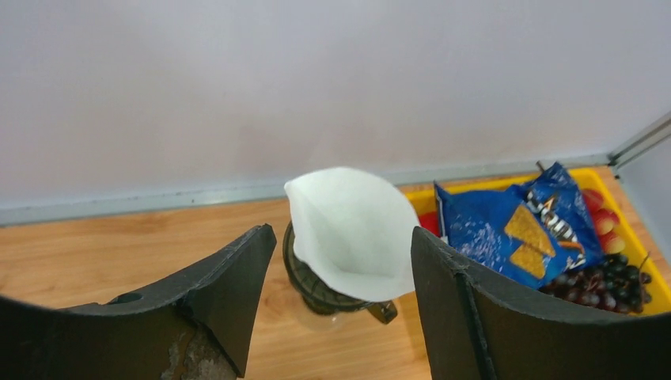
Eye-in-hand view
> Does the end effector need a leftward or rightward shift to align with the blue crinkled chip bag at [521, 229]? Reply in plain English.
Right, as far as I can tell.
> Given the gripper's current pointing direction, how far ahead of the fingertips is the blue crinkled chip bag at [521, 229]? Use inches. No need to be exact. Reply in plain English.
Close to 6 inches.
